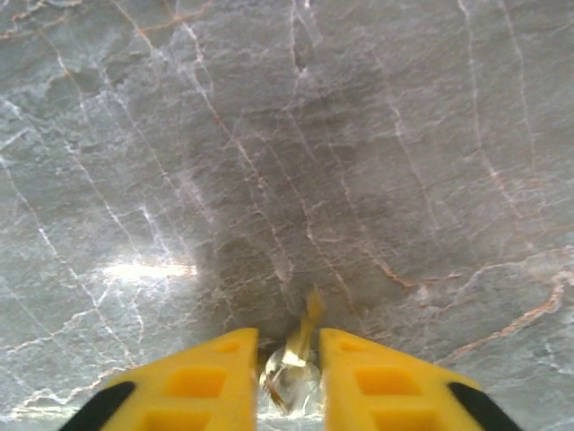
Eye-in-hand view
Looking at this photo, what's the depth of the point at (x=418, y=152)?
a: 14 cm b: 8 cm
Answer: b
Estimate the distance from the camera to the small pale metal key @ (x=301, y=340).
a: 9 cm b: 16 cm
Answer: a
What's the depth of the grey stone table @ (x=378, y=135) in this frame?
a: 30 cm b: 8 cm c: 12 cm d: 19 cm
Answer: b
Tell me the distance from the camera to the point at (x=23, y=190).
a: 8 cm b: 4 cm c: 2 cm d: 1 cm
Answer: a
